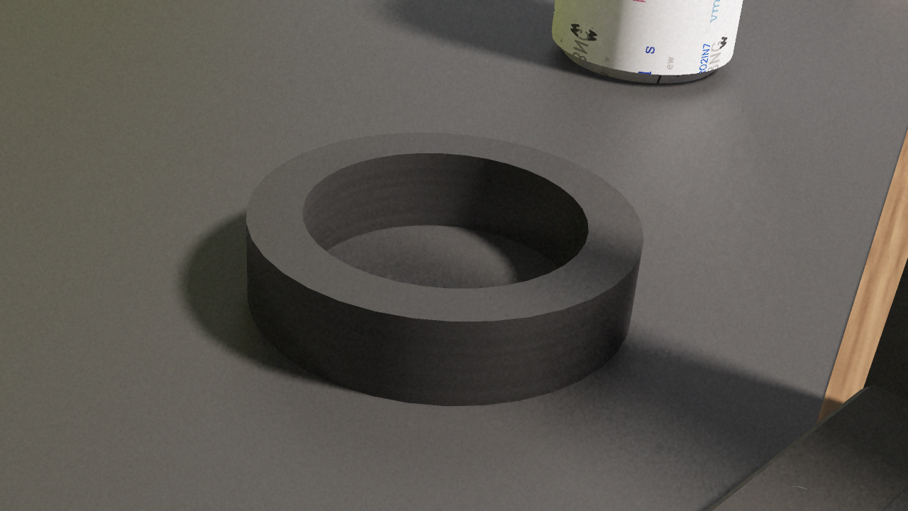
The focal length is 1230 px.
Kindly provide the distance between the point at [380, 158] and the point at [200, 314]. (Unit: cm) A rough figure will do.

Around 7 centimeters, point to point.

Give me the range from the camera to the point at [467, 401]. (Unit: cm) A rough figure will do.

That's 29 centimeters.

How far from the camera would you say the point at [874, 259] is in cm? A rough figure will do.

I'd say 37 centimeters.

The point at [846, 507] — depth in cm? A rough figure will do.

About 25 centimeters from the camera.

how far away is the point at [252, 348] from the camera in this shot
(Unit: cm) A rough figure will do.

I'd estimate 31 centimeters.

